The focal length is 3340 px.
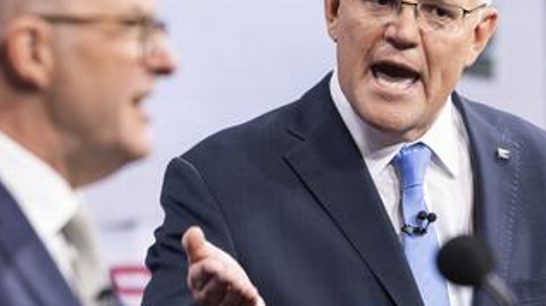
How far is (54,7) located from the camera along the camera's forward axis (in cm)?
294

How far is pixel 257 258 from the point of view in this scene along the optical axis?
460cm

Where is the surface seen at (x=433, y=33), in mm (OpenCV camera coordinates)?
(228, -170, 4749)

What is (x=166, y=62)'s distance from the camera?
308cm

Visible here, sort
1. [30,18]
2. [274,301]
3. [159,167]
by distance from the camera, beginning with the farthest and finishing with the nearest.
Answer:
[159,167]
[274,301]
[30,18]

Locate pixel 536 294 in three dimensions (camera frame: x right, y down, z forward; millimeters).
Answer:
(377, 203, 4766)

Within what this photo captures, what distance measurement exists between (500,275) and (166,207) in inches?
18.9

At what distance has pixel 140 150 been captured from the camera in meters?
3.06

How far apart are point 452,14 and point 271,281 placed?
50 centimetres

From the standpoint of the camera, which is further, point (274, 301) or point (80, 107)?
point (274, 301)

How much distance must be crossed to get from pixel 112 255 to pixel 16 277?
5439 millimetres

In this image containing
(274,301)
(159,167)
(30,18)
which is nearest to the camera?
(30,18)

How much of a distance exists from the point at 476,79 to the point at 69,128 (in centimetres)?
580

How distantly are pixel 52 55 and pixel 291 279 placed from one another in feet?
5.53

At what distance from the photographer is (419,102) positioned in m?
4.74

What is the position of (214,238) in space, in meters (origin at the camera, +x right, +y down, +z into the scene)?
(-0.08, 0.12, 4.59)

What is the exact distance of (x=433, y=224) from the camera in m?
4.79

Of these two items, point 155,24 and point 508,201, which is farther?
point 508,201

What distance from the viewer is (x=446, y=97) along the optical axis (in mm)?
4861

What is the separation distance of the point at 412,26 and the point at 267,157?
0.29 meters

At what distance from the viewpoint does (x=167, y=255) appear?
453 centimetres

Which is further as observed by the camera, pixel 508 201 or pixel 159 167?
pixel 159 167

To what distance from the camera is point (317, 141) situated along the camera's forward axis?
482 centimetres
